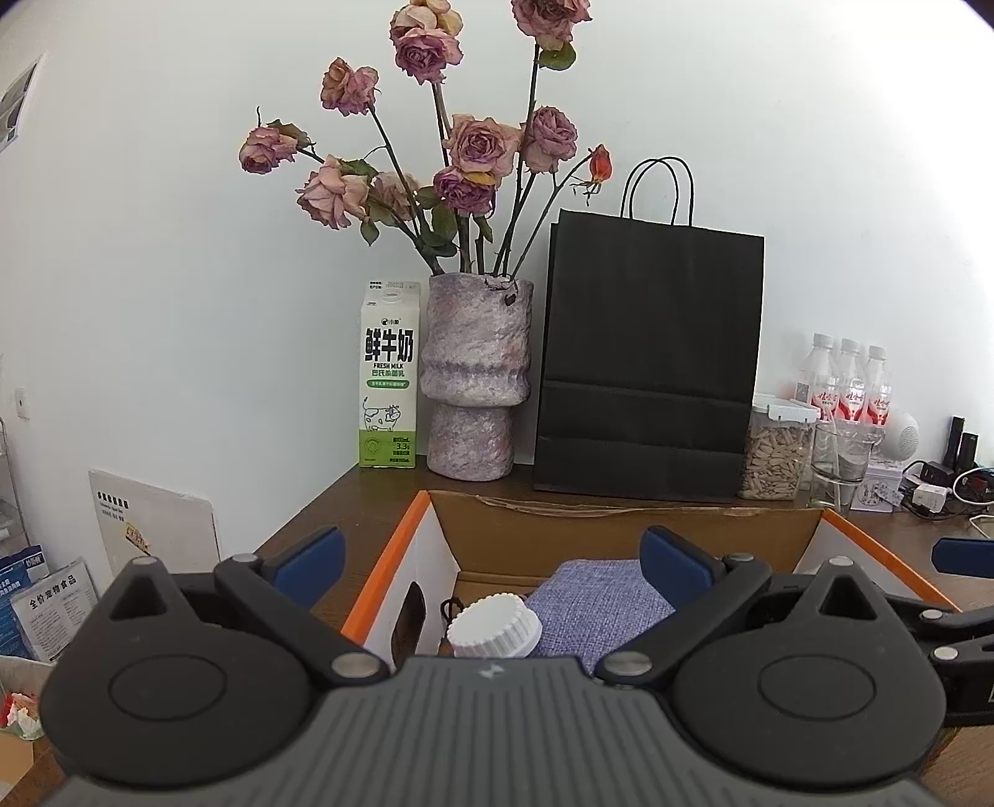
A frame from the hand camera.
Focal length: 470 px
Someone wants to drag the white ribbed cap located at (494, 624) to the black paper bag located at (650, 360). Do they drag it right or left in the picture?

Right

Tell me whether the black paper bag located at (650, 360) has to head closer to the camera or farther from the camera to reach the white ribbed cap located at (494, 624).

Closer

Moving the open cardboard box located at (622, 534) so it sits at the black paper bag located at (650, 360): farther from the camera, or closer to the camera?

Farther

